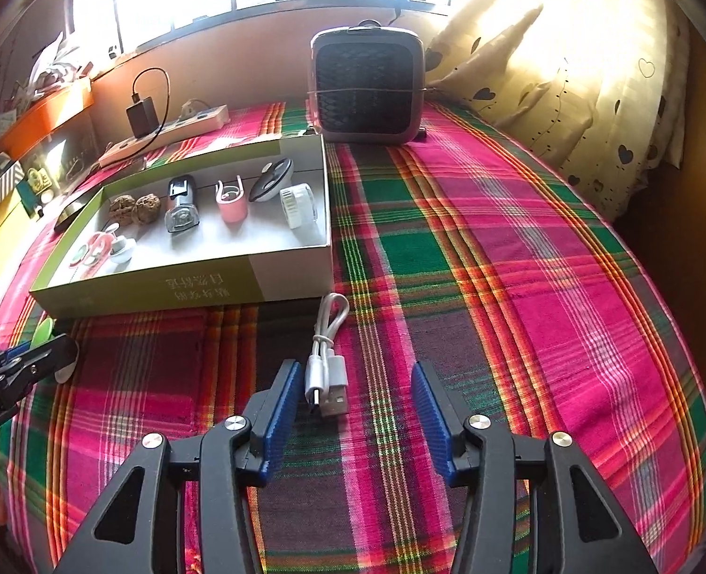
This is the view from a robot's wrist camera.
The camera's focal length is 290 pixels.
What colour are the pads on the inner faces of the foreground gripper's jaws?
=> The pads are blue.
What's the 3D distance the point at (479, 332) to the point at (449, 404)? Tell me briefly.
=> Roughly 6.7 cm in a straight line.
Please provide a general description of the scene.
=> A gripper with two jaws faces a table covered with a colourful plaid cloth, on which a bundled white USB cable lies. Behind the cable is a shallow open box holding several small items, including two brown, wrinkled, round objects. A dark-fronted, box-shaped appliance stands at the back near a pale curtain with heart shapes.
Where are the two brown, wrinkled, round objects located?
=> In the shallow open box
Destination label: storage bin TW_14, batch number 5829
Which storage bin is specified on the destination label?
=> The specified storage bin is TW_14.
